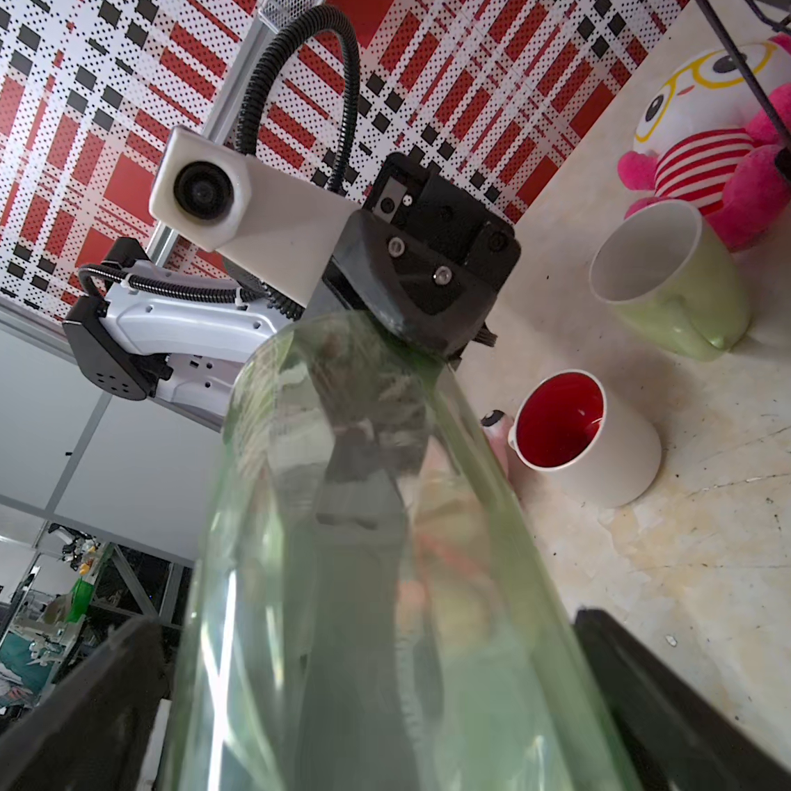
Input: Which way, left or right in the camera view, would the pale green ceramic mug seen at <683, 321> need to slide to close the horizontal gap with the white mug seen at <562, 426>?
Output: Left.
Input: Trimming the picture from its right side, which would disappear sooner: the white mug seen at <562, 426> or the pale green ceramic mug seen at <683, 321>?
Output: The pale green ceramic mug.
